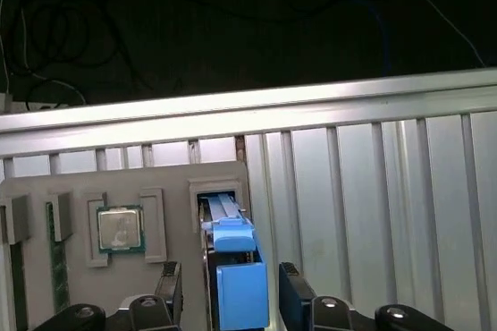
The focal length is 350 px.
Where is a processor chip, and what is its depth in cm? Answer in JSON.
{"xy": [121, 228], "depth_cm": 28.1}
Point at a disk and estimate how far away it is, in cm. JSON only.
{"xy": [239, 292], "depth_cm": 14.4}
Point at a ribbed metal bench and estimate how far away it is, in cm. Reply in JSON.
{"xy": [372, 216], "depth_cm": 30.5}
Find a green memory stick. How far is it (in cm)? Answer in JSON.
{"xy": [59, 279], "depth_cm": 27.7}
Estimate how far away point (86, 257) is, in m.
0.284
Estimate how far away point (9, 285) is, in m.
0.279
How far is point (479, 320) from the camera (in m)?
0.306
